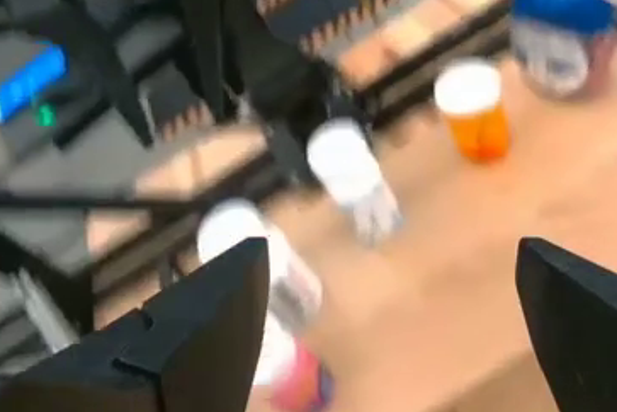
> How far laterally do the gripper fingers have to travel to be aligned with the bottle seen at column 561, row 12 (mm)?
132mm right
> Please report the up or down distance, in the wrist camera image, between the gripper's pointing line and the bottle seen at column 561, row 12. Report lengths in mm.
22mm up
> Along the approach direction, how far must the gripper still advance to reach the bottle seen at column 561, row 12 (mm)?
282mm
